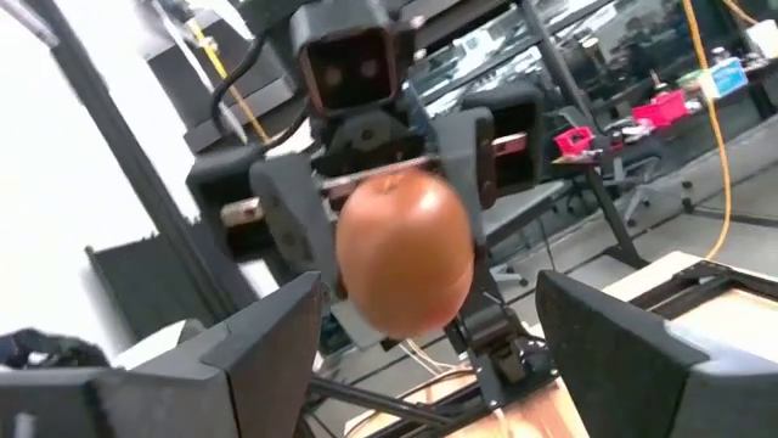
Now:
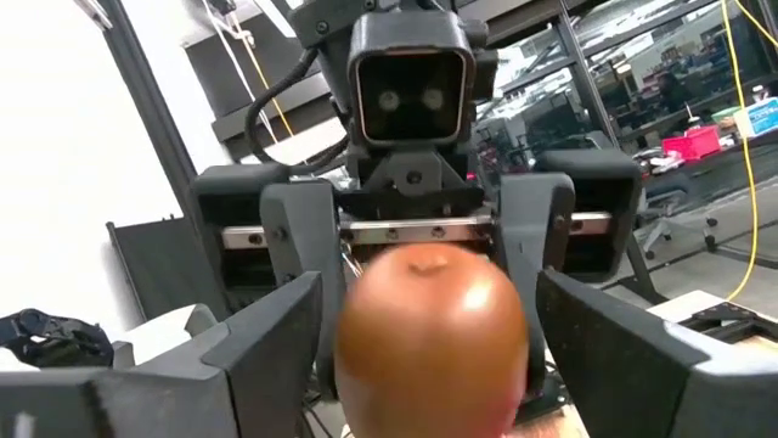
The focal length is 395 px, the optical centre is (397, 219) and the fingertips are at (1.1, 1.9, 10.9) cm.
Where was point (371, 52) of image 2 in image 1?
[313, 40]
